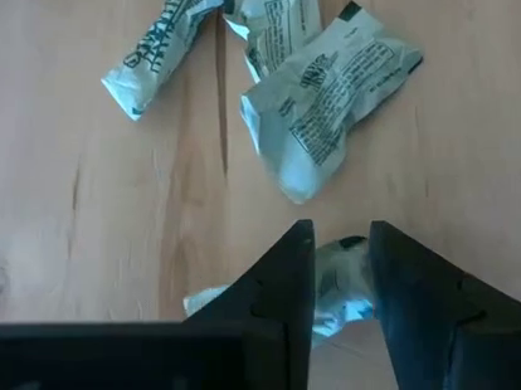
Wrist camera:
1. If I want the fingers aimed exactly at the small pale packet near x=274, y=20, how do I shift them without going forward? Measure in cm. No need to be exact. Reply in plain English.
The alignment correction needed for the small pale packet near x=274, y=20 in the gripper's frame is 2 cm left and 5 cm up.
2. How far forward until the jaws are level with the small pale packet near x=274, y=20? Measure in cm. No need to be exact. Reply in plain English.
The small pale packet near x=274, y=20 lies ahead of the gripper tips, along the gripper axis, by 4 cm.
